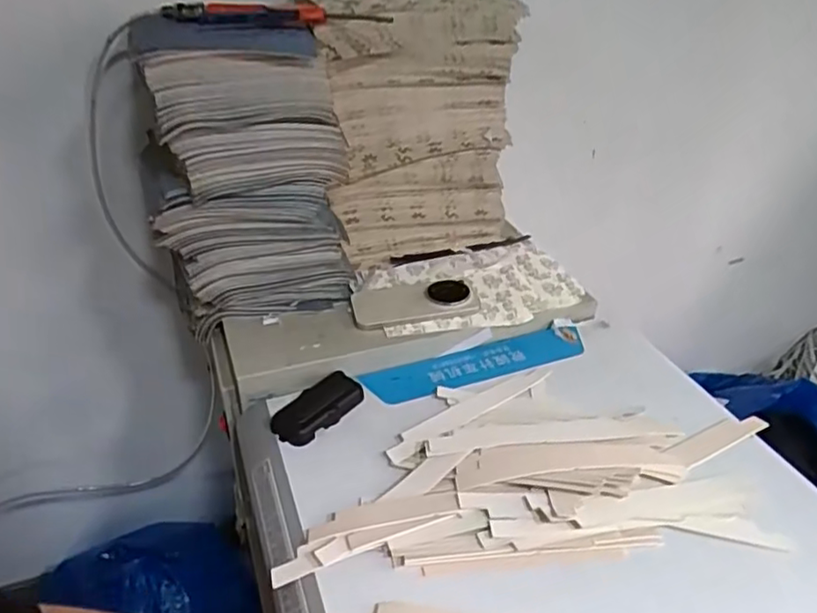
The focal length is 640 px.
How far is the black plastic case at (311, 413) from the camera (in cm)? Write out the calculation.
Opposite edges: (280, 440), (355, 380)
Physical size ≈ 10.9 cm
Size in the image = √((355 - 280)² + (440 - 380)²) = 96 px
Distance from the camera = focal length · physical size / size in the image = 640 · 10.9 / 96 = 72.7 cm
